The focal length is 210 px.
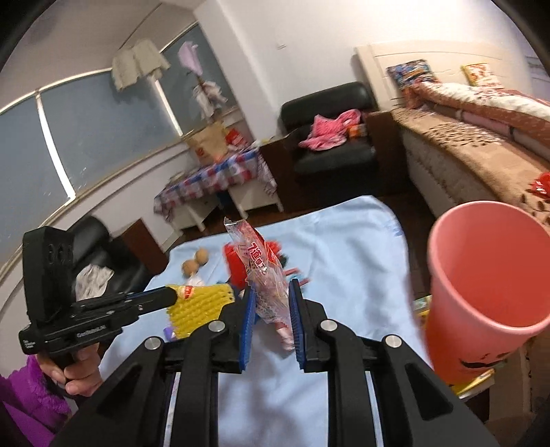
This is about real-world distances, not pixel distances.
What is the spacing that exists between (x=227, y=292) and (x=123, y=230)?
121.5cm

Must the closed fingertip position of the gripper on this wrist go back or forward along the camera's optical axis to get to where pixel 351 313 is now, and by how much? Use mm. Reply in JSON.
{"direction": "forward", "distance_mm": 92}

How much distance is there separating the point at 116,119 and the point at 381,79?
8.037 ft

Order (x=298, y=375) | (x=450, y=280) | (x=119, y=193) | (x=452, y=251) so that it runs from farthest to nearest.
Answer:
(x=119, y=193), (x=450, y=280), (x=452, y=251), (x=298, y=375)

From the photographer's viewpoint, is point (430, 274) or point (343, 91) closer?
point (430, 274)

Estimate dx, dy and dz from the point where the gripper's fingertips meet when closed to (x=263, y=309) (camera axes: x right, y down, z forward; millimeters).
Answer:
(-8, 13, 3)

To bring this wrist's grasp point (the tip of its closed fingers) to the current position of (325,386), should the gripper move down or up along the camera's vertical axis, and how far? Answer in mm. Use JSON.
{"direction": "down", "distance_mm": 111}

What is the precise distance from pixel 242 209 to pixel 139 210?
1.04 meters

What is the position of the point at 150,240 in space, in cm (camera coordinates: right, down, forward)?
(-73.6, 4.5, 111.0)

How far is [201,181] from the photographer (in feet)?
5.37

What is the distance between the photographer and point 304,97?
61.16 inches

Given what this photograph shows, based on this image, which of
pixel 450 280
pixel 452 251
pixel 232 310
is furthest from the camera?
pixel 450 280

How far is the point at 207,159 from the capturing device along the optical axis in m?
1.81

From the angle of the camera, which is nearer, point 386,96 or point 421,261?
point 421,261

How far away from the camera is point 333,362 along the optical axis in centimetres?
6.1

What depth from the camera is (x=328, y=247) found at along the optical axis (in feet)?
1.09

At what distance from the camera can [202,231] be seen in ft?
6.56

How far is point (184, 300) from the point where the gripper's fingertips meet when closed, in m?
0.10

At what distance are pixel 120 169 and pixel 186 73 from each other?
1.17 metres

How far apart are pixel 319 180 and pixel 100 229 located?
1607 mm

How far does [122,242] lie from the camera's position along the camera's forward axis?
978mm

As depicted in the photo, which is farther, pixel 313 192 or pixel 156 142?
pixel 156 142

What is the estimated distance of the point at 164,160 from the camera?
6.668ft

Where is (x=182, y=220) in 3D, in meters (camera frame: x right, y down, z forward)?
(-0.949, -0.128, 2.053)

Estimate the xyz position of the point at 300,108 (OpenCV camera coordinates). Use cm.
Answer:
(22.4, -104.1, 154.3)

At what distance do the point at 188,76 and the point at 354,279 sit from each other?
2404mm

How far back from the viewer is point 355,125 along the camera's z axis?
1316 mm
